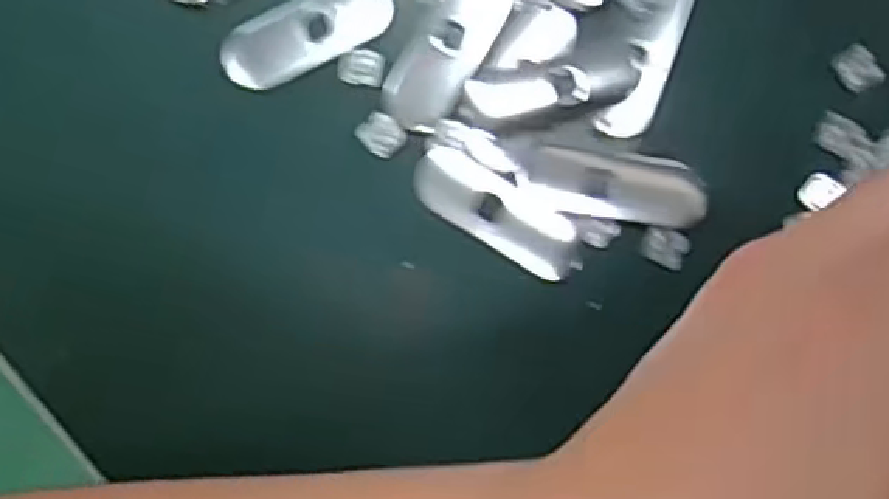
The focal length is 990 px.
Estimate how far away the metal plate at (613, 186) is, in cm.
27.5
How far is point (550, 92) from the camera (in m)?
0.276
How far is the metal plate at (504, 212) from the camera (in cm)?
27.7
